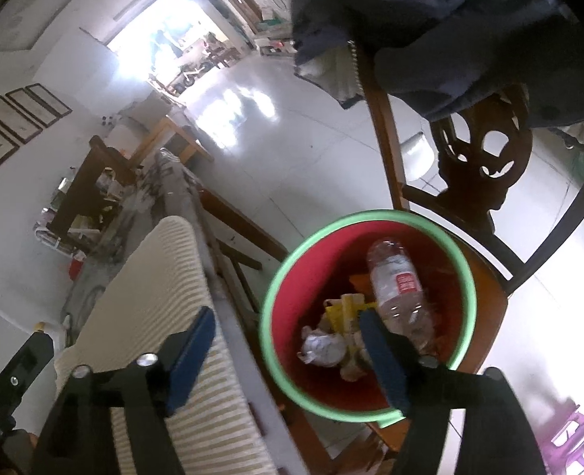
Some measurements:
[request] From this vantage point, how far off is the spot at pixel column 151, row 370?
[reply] ~0.06 m
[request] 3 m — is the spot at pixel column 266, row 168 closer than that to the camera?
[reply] yes
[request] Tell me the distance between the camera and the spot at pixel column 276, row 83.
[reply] ~2.28 m
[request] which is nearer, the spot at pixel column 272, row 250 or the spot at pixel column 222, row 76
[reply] the spot at pixel column 272, row 250
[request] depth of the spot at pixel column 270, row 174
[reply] ~1.55 m
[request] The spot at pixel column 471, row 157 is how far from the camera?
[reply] ~0.29 m
